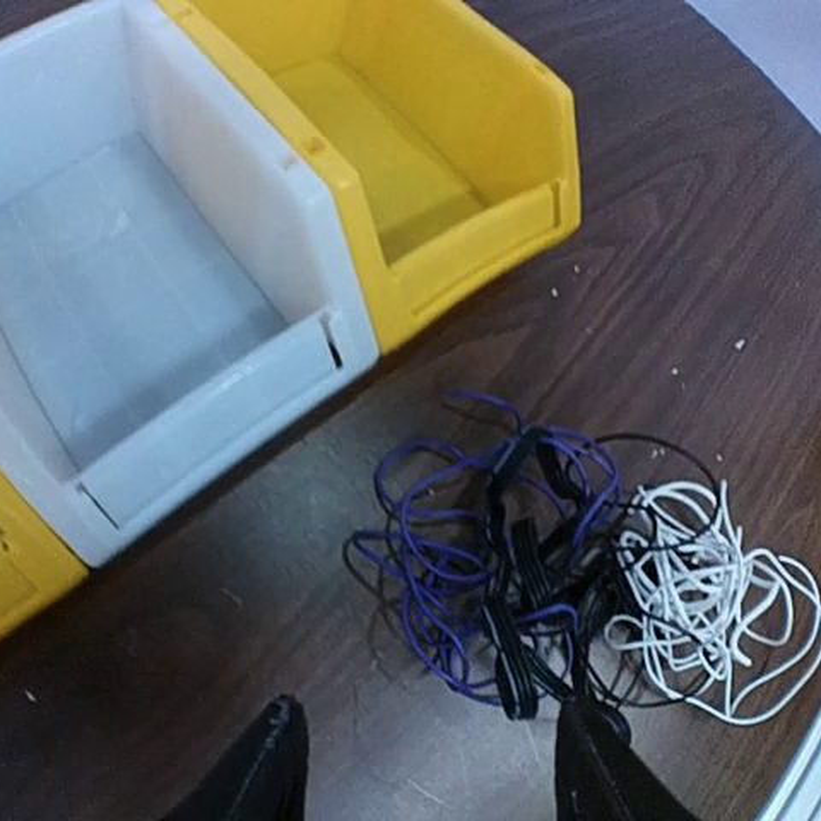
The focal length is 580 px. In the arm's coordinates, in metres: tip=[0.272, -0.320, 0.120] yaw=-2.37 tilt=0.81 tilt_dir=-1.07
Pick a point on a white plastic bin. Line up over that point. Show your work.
White plastic bin: pixel (127, 265)
Where the gripper would land: (346, 674)
Gap right in the picture ≈ -0.103 m
Gap up in the picture ≈ 0.151 m
Picture right, in the arm's axes = (cos(yaw), sin(yaw)) = (cos(-2.37), sin(-2.37)) = (-0.717, -0.697)
Picture up, in the arm's axes = (-sin(yaw), cos(yaw)) = (0.697, -0.717)
Move = gap right × picture right + gap up × picture up = -0.103 × (-0.717, -0.697) + 0.151 × (0.697, -0.717) = (0.179, -0.036) m
Target = tip + move = (0.272, -0.320) + (0.179, -0.036) = (0.451, -0.356) m
Length of the move = √(0.179² + (-0.036)²) = 0.183 m
Lined up already (within 0.02 m)? 0.183 ≥ 0.02, so no
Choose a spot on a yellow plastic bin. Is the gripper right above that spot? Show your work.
Yellow plastic bin: pixel (435, 127)
Where the gripper would land: (346, 674)
Gap right in the picture ≈ 0.026 m
Gap up in the picture ≈ 0.249 m
Picture right, in the arm's axes = (cos(yaw), sin(yaw)) = (cos(-2.37), sin(-2.37)) = (-0.717, -0.697)
Picture up, in the arm's axes = (-sin(yaw), cos(yaw)) = (0.697, -0.717)
Move = gap right × picture right + gap up × picture up = 0.026 × (-0.717, -0.697) + 0.249 × (0.697, -0.717) = (0.155, -0.197) m
Target = tip + move = (0.272, -0.320) + (0.155, -0.197) = (0.427, -0.517) m
Length of the move = √(0.155² + (-0.197)²) = 0.251 m
Lined up (within 0.02 m)? 0.251 ≥ 0.02, so no
